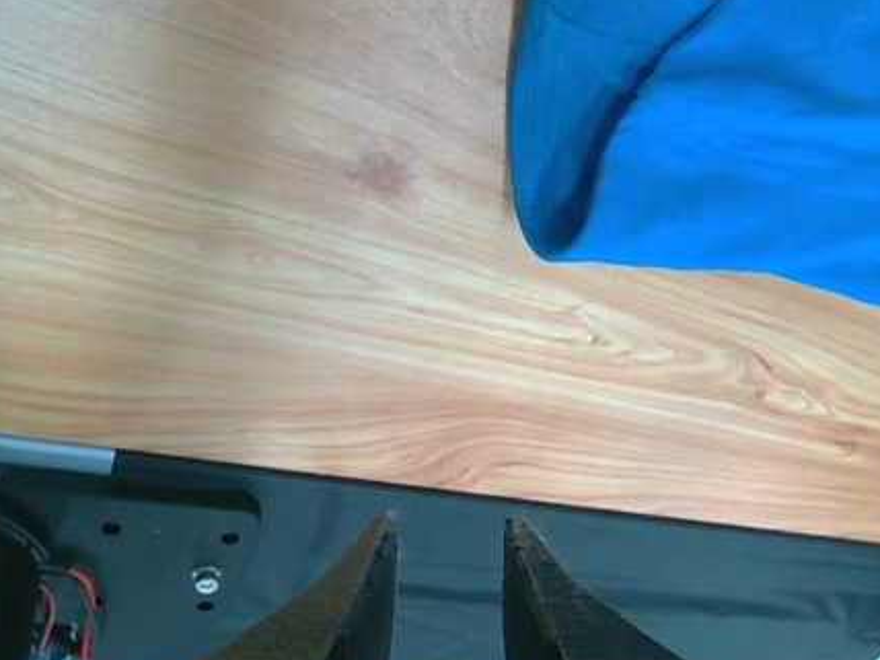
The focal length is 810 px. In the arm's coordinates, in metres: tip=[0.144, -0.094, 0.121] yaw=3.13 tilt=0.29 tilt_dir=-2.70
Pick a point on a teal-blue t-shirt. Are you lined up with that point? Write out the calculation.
Teal-blue t-shirt: at (848, 107)
Going straight down, the gripper lands at: (350, 234)
Gap right in the picture ≈ 0.149 m
Gap up in the picture ≈ 0.027 m
Picture right, in the arm's axes = (cos(yaw), sin(yaw)) = (cos(3.13), sin(3.13)) = (-1.000, 0.012)
Picture up, in the arm's axes = (-sin(yaw), cos(yaw)) = (-0.012, -1.000)
Move = gap right × picture right + gap up × picture up = 0.149 × (-1.000, 0.012) + 0.027 × (-0.012, -1.000) = (-0.149, -0.025) m
New position = tip + move = (0.144, -0.094) + (-0.149, -0.025) = (-0.005, -0.119) m
Distance to move = √((-0.149)² + (-0.025)²) = 0.151 m
Lined up (within 0.02 m)? 0.151 ≥ 0.02, so no
